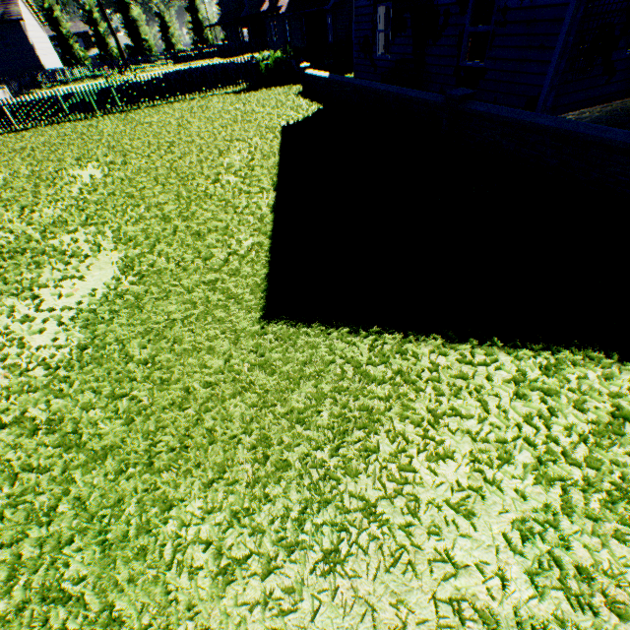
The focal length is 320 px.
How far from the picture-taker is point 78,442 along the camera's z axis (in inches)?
109

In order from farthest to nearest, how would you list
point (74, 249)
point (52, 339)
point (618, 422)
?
1. point (74, 249)
2. point (52, 339)
3. point (618, 422)

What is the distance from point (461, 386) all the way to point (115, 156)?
11761mm

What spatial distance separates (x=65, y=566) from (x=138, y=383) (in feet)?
4.89

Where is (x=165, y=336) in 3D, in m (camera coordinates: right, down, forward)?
(-1.71, 0.24, 3.61)

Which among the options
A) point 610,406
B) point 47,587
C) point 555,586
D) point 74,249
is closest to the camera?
point 555,586

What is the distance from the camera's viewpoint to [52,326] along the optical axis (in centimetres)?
408

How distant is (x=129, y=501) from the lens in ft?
7.86

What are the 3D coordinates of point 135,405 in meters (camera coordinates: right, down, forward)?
(-1.73, 0.87, 3.03)

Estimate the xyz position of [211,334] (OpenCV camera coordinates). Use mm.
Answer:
(-1175, 217, 3562)

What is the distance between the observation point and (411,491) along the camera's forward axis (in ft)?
7.25

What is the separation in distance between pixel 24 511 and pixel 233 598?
5.87 ft

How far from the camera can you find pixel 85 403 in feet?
9.99

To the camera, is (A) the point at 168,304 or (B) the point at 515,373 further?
(A) the point at 168,304

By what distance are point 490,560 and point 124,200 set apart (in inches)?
328

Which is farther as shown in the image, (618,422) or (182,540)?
(618,422)

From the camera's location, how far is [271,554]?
2082 millimetres

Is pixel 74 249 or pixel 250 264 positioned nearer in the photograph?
pixel 250 264

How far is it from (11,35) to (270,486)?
61.3m

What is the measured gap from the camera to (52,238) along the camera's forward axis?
597 cm

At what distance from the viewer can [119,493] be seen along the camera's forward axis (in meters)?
2.39

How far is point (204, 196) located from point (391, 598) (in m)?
6.86

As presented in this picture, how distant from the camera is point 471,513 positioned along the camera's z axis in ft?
6.82
